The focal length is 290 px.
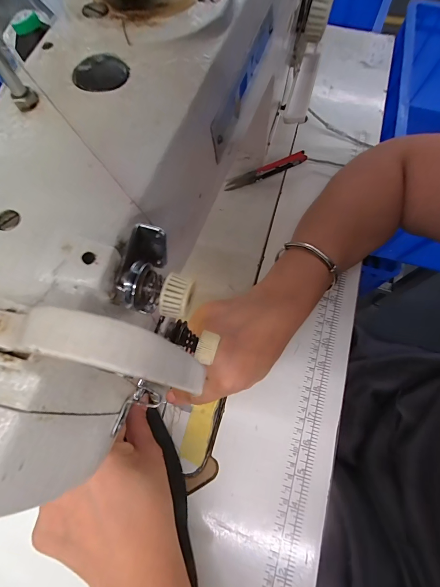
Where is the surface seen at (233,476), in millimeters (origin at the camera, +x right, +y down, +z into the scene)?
(13, 169, 263)

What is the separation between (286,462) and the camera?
0.27m

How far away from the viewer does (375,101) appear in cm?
56.5

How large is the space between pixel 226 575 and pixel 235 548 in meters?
0.02

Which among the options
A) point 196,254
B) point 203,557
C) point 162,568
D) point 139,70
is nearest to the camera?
point 139,70

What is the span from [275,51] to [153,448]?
1.399 feet

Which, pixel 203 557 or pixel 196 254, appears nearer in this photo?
pixel 203 557

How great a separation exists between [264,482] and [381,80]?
0.63 meters

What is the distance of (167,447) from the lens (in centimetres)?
26.7

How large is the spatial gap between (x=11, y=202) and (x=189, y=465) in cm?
25.7

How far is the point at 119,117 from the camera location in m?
0.11

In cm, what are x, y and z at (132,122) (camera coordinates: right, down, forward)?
(-3.3, -6.5, 11.1)

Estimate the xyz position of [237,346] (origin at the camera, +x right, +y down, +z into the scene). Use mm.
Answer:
(14, 42, 228)

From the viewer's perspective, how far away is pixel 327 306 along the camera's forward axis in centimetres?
32.0

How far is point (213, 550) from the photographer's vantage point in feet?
0.80

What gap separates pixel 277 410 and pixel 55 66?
11.47 inches

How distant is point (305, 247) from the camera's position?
0.27 meters

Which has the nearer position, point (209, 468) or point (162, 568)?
point (162, 568)

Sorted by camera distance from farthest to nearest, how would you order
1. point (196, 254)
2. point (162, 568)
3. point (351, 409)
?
1. point (351, 409)
2. point (196, 254)
3. point (162, 568)

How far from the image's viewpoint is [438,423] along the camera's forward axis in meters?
0.31

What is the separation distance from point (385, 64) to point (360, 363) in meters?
0.46

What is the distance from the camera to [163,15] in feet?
0.42

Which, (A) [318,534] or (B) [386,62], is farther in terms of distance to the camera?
(B) [386,62]
